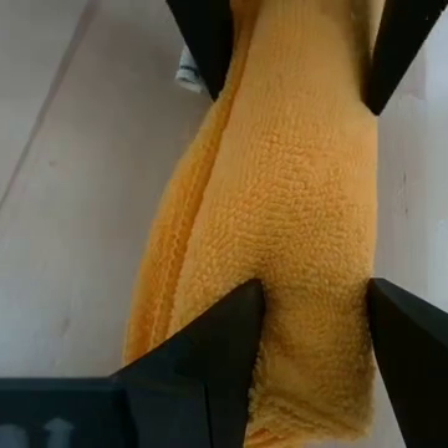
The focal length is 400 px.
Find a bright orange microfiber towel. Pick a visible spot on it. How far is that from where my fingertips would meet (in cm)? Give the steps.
Where the fingertips would meet: at (309, 298), depth ~ 11.0 cm
Bright orange microfiber towel: at (266, 217), depth ~ 10.9 cm
Ahead = object depth - fingertip depth = 10.9 - 11.0 = -0.1 cm
Right of the fingertips ~ -1.2 cm
Down from the fingertips ~ -2.2 cm
Distance = sqrt(ahead**2 + right**2 + down**2) = sqrt((-0.1)**2 + (-1.2)**2 + (-2.2)**2) = 2.5 cm
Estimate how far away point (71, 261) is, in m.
0.106
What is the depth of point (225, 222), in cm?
10.7
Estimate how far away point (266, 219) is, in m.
0.109
